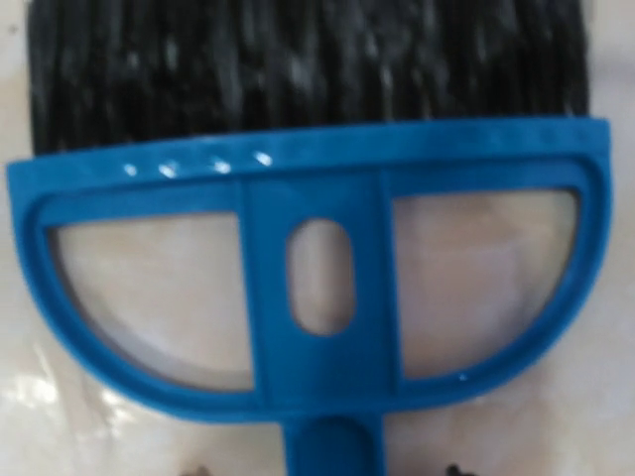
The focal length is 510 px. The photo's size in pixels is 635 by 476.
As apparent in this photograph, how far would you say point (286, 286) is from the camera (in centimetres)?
8.6

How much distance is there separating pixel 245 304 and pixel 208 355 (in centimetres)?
1.2

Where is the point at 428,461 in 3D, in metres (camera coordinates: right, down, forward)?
(0.023, 0.044, 0.093)

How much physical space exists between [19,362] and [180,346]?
3.4 centimetres

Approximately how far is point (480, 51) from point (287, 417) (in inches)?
2.86

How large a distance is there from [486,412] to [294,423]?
38 millimetres

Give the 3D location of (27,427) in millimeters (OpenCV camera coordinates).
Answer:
(-59, 39, 92)

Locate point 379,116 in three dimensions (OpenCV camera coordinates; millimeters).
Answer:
(11, -20, 83)

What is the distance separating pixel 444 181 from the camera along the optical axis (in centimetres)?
8.5

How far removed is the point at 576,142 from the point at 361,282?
0.04 m

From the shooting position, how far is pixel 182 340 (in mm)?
91

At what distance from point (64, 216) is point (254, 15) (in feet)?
0.16

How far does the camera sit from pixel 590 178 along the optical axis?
8.4 centimetres

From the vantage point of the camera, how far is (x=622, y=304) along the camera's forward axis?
91 millimetres

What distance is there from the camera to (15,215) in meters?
0.08

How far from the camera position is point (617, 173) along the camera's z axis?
89 mm

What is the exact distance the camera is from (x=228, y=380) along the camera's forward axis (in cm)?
9.2

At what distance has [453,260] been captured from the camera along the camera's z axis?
0.296 ft
